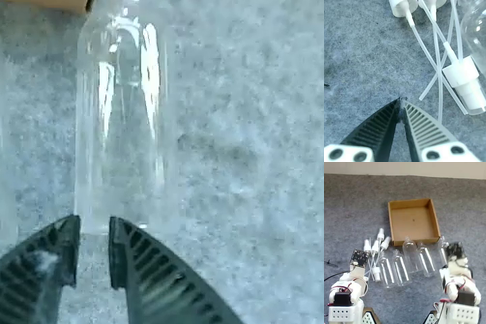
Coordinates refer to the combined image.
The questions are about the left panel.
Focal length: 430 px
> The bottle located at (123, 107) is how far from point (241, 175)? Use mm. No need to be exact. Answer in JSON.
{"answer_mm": 65}
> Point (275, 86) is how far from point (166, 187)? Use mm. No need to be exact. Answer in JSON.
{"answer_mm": 78}
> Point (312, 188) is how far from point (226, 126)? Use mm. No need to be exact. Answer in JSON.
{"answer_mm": 53}
